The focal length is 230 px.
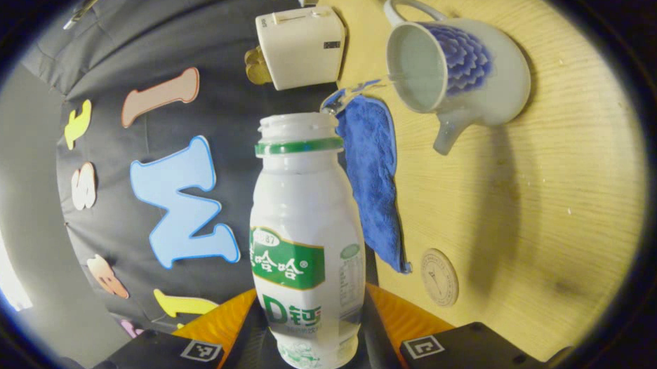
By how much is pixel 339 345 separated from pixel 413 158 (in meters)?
0.284

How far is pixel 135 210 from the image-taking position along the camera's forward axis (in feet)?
1.653

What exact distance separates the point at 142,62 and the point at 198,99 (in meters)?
0.374

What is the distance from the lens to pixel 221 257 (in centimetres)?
54.2

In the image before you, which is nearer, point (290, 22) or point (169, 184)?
point (290, 22)

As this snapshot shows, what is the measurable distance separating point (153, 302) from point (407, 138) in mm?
968

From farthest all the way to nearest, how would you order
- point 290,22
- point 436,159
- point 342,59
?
point 342,59 → point 290,22 → point 436,159

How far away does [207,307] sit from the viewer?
0.544 meters

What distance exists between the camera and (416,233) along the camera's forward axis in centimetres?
35.2

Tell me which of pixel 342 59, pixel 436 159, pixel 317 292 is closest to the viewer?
pixel 317 292

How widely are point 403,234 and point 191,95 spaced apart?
2.200 feet

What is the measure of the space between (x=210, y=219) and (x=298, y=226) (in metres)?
0.545

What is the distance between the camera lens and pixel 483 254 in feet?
0.640

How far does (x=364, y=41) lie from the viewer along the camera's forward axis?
1.048 feet

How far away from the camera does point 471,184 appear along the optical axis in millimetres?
207

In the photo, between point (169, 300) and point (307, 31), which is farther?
point (169, 300)

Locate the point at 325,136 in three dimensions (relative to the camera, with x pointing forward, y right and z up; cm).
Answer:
(9.6, -0.1, 2.4)

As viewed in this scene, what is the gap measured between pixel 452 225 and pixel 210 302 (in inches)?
27.62

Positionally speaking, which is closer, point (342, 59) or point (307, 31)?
point (307, 31)

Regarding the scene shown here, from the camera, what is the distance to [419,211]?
1.085 feet

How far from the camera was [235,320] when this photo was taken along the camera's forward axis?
0.290 feet

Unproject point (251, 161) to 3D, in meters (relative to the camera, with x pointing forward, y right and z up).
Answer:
(0.539, -0.192, 0.066)

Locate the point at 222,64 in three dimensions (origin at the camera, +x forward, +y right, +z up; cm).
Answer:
(51.2, -29.6, 40.4)
